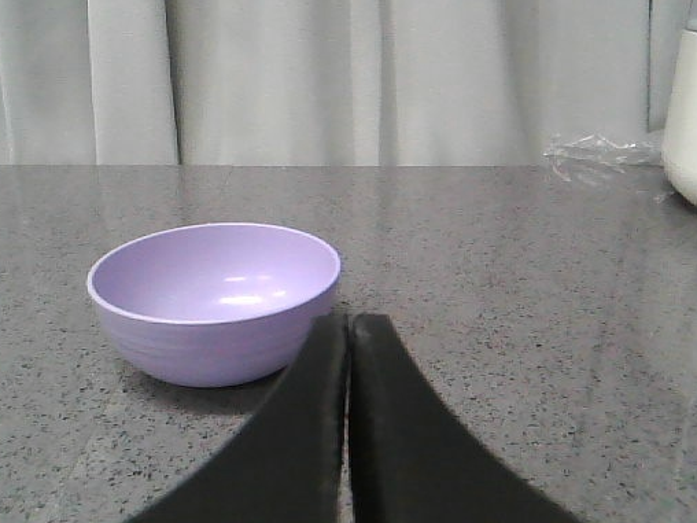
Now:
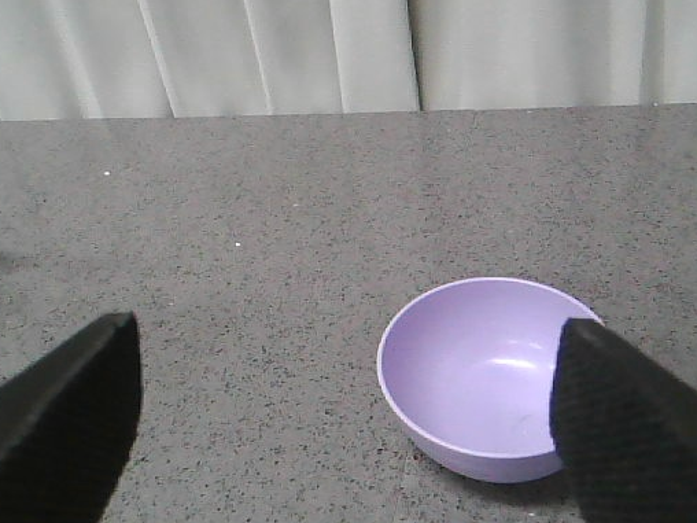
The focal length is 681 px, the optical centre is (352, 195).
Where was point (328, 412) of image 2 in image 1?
[26, 366]
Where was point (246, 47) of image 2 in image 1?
out of view
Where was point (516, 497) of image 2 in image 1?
[233, 408]
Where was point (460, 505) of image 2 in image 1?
[170, 421]
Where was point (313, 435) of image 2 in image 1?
[2, 385]
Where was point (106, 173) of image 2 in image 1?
out of view
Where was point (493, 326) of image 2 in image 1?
[224, 268]
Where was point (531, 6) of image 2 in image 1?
[285, 68]
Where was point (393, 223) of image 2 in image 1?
[134, 233]
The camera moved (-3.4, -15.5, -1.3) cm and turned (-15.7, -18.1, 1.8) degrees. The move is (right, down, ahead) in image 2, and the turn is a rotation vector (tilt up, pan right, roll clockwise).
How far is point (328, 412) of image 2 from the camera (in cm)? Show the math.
In image 1: (26, 366)
Lens distortion: small
With the camera's turn undone = (26, 366) rotated by (15.7, 18.1, -1.8) degrees = (271, 174)
Shift in y = 174 - 412 = -238 px
Pixels from centre = 174 - 195 = -21 px
Depth = (focal length · move down - pixels from centre · move ahead) / shift = (681 · (-15.5) - (-21) · (-1.3)) / (-238) = (-10555.5 - 27.3) / (-238) = -10582.8 / (-238) = 44.5 cm
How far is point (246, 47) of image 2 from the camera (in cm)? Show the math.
In image 1: out of view, so can't triangulate
Depth ≈ 82.8 cm
